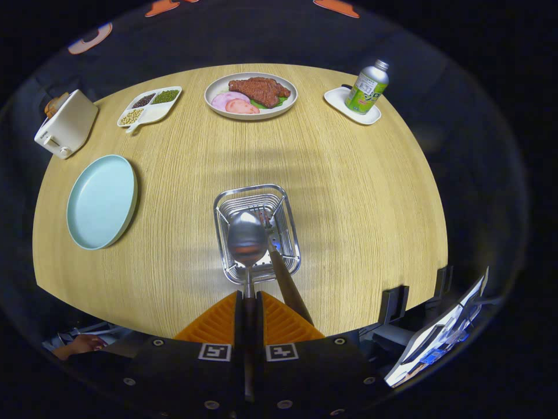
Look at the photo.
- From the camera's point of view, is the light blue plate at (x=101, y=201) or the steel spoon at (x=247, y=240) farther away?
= light blue plate
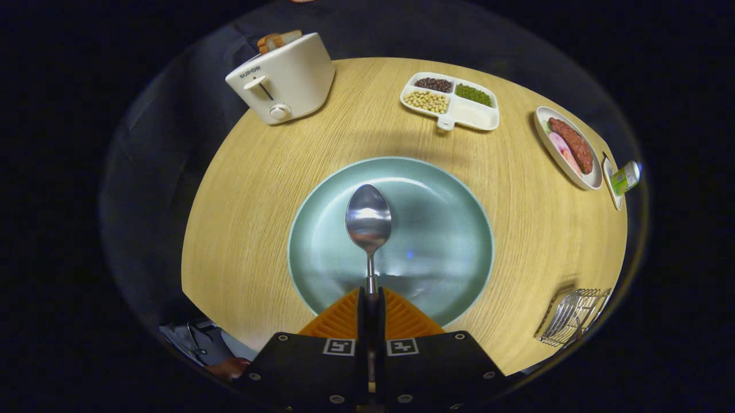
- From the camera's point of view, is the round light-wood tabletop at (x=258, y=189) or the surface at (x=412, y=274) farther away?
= round light-wood tabletop at (x=258, y=189)
